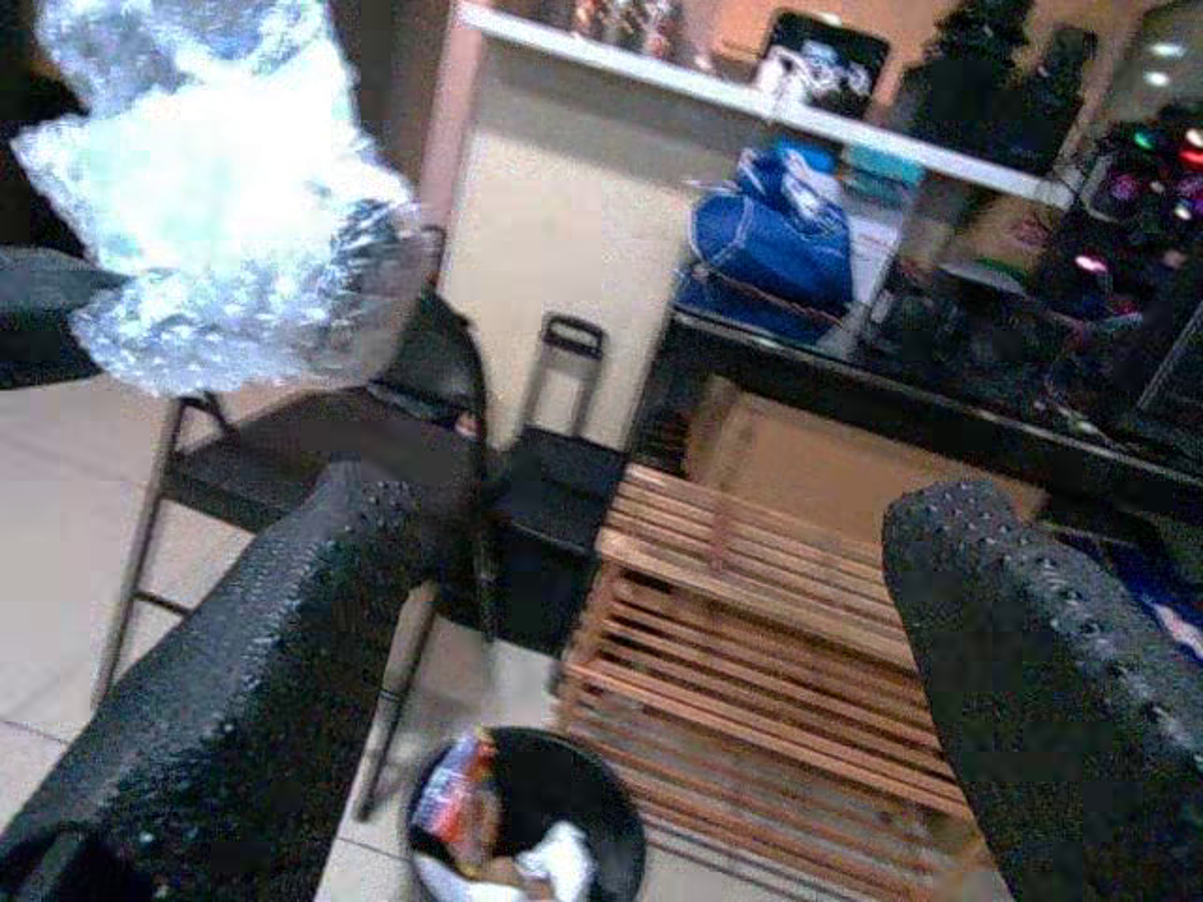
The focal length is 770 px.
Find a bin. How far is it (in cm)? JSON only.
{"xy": [529, 827], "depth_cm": 84.9}
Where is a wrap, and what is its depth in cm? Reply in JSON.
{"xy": [207, 228], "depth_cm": 16.3}
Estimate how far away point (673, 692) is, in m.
0.903
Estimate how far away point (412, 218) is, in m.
0.158
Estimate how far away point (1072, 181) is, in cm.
122.9
